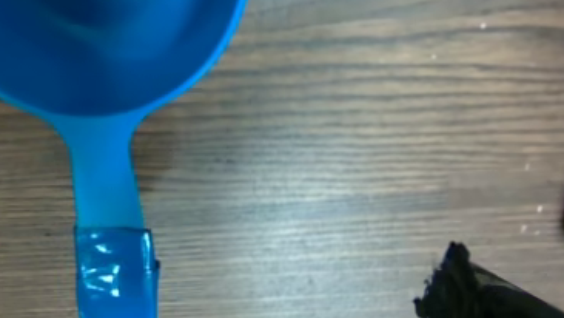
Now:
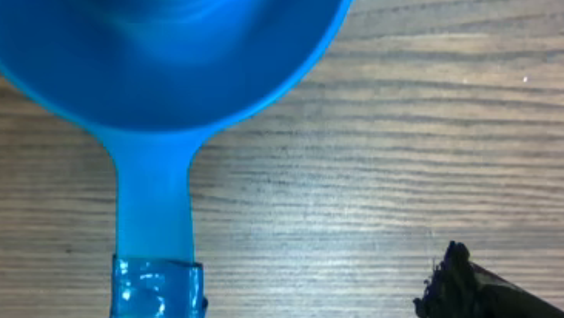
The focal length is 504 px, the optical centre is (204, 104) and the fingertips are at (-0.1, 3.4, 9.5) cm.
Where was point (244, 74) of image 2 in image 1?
[176, 64]
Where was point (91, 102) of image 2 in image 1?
[47, 95]
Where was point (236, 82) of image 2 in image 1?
[170, 71]
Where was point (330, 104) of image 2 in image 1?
[265, 88]
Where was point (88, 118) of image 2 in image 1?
[44, 107]
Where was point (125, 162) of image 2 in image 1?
[77, 144]
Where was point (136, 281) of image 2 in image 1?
[93, 248]
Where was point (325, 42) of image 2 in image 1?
[231, 33]
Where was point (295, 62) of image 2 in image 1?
[208, 49]
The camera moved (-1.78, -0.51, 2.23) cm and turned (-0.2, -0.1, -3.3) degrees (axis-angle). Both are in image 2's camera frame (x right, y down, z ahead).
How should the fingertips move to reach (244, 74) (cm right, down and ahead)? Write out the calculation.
Same point in image 1: (176, 64)
Lens distortion: small
With the camera's turn undone = (176, 64) rotated by (0.2, 0.1, 3.3) degrees = (179, 61)
Parallax in x = 179 - 244 = -65 px
Pixels from centre = 179 - 204 = -25 px
Depth = (focal length × move right - pixels from centre × move ahead) / parallax = (504 × (-1.78) - (-25) × 2.23) / (-65) = (-897.12 - (-55.75)) / (-65) = -841.37 / (-65) = 12.9 cm
Right of the camera = (x - centre x) × depth / focal length = (244 - 204) × 12.9 / 504 = 1.0 cm
Down from the camera = (y - centre y) × depth / focal length = (74 - 104) × 12.9 / 504 = -0.8 cm
From the fingertips = (right, down, depth) - fingertips = (1.0, -0.8, 12.9) - (-0.1, 3.4, 9.5) = (1.1, -4.2, 3.4) cm
Is that point where the fingertips would close? no
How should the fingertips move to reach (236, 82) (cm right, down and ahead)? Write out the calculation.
Same point in image 1: (170, 71)
Lens distortion: small
With the camera's turn undone = (170, 71) rotated by (0.2, 0.1, 3.3) degrees = (173, 67)
Parallax in x = 173 - 236 = -63 px
Pixels from centre = 173 - 204 = -31 px
Depth = (focal length × move right - pixels from centre × move ahead) / parallax = (504 × (-1.78) - (-31) × 2.23) / (-63) = (-897.12 - (-69.13)) / (-63) = -827.99 / (-63) = 13.1 cm
Right of the camera = (x - centre x) × depth / focal length = (236 - 204) × 13.1 / 504 = 0.8 cm
Down from the camera = (y - centre y) × depth / focal length = (82 - 104) × 13.1 / 504 = -0.6 cm
From the fingertips = (right, down, depth) - fingertips = (0.8, -0.6, 13.1) - (-0.1, 3.4, 9.5) = (0.9, -4.0, 3.6) cm
Is that point where the fingertips would close? no
